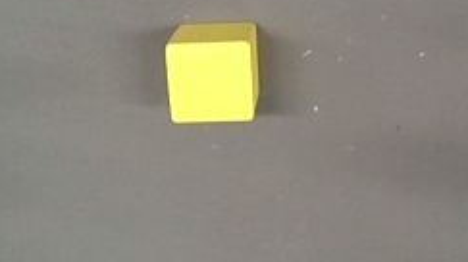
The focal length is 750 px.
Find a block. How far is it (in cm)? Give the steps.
Position in the image: (210, 72)
Edge pixels: (166, 73), (259, 73)
Apparent size = 259 - 166 = 93 px
Real size ≈ 5.3 cm
Depth = focal length * real size / apparent size = 750 * 5.3 / 93 = 42.7 cm
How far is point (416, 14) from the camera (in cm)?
47.0
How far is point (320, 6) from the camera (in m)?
0.471
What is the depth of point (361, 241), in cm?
52.4
